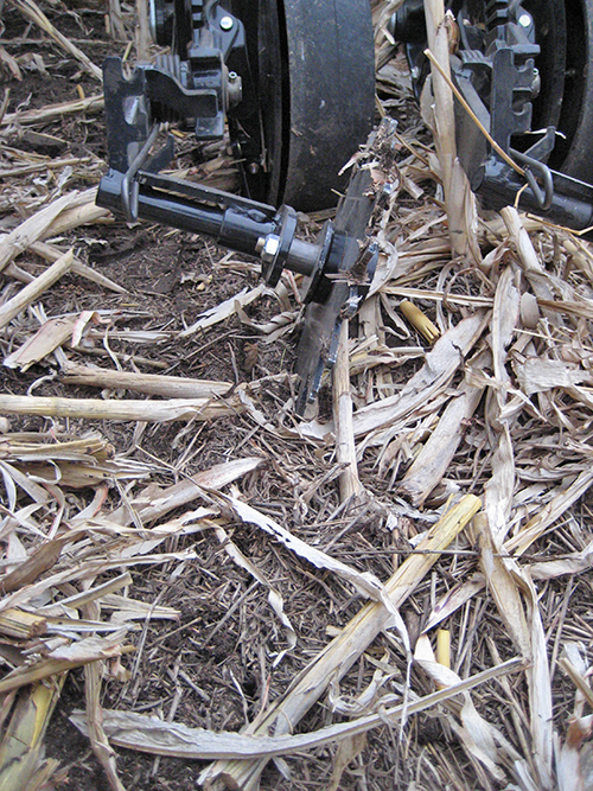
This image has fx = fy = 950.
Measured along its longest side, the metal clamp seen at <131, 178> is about one hundred twenty millimetres.
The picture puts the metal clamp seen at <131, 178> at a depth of one thousand one hundred twenty millimetres.
